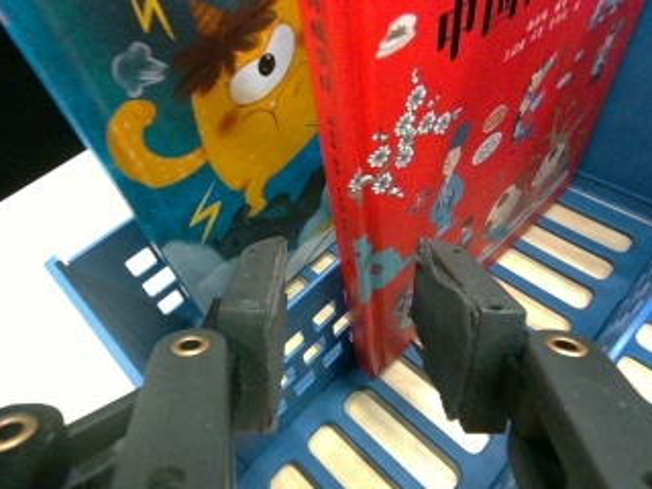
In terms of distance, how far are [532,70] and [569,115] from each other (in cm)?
6.9

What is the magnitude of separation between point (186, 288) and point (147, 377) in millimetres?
145

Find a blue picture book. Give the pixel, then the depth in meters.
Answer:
(216, 92), 0.161 meters

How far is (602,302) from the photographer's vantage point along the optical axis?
229mm

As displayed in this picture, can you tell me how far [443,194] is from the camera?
0.515 ft

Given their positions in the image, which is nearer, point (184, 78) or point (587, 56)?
point (184, 78)

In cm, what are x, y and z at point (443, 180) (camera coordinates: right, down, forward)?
(3.9, -2.2, 15.1)

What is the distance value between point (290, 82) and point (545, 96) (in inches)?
4.00

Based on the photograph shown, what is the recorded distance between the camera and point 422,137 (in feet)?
0.415

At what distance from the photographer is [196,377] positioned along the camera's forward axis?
6.0cm

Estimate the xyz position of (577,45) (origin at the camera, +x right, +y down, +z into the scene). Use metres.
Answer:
(0.096, -0.076, 0.171)

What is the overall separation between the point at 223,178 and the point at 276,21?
0.064 metres

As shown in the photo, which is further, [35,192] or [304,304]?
[35,192]

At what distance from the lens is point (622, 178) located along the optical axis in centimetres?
26.2

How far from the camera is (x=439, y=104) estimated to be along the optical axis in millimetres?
123

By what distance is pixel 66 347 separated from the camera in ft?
0.818

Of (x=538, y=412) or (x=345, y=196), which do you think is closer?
(x=538, y=412)

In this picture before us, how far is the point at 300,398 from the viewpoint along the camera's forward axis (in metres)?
0.200
